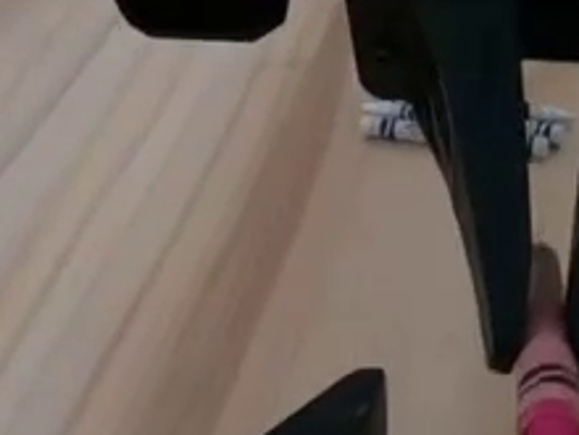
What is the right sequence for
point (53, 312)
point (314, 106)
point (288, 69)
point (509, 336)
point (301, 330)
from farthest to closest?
point (288, 69) > point (314, 106) > point (53, 312) > point (301, 330) > point (509, 336)

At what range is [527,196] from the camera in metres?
0.12

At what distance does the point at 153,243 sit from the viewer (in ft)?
1.18

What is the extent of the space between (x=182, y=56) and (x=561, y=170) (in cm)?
20.5

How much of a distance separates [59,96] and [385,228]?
0.19 m

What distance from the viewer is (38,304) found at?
0.35 metres

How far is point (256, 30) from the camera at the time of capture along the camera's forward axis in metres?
0.20

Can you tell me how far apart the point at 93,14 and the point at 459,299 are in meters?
0.29

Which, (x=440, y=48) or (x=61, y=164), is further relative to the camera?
(x=61, y=164)

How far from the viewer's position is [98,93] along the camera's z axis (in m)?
0.44

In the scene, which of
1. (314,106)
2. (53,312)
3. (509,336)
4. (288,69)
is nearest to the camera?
(509,336)

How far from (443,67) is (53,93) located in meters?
0.35

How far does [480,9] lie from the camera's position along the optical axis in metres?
0.13

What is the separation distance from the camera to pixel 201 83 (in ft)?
1.41

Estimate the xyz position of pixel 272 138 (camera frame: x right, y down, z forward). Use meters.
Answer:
(-0.006, -0.035, 0.391)

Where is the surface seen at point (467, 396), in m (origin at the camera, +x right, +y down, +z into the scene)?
(0.059, 0.060, 0.276)

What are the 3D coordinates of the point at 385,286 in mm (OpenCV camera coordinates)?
(36, 26, 317)

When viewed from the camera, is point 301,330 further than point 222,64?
No

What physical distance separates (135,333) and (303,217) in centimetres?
7.9

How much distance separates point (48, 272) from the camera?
0.36 m

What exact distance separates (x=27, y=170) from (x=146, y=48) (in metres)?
0.09

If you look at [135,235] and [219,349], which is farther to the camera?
[135,235]

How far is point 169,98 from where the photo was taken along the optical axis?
42.7 centimetres
